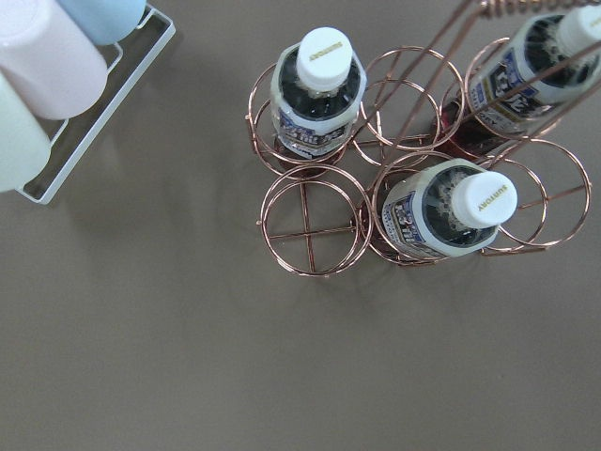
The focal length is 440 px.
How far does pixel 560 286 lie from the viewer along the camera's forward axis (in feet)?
1.471

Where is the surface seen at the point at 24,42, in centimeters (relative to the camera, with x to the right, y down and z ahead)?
(-18.6, -12.5, 29.3)

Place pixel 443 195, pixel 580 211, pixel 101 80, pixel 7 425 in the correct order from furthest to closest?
pixel 580 211 → pixel 7 425 → pixel 101 80 → pixel 443 195

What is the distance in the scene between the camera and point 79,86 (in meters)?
0.342

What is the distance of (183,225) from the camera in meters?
0.442

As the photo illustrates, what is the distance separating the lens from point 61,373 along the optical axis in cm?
42.2

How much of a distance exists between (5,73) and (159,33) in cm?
19.1

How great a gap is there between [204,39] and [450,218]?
1.123 feet

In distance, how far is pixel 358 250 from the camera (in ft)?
1.444

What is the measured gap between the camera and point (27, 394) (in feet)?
1.373

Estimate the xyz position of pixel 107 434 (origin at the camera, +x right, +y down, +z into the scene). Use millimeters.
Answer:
(-185, 198, 417)

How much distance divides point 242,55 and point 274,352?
311 millimetres

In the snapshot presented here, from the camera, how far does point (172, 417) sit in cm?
42.0

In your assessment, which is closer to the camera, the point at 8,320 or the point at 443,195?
the point at 443,195

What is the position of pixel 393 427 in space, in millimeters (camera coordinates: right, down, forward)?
(91, 195, 426)

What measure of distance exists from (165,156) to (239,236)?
11.3cm

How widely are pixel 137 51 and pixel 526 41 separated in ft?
1.197

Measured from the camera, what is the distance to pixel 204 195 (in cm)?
44.7

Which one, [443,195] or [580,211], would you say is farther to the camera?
[580,211]

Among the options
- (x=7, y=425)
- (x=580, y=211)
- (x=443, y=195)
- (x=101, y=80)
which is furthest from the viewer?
(x=580, y=211)

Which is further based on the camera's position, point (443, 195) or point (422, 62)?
point (422, 62)

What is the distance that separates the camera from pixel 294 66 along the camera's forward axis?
0.264m

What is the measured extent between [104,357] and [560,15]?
467mm
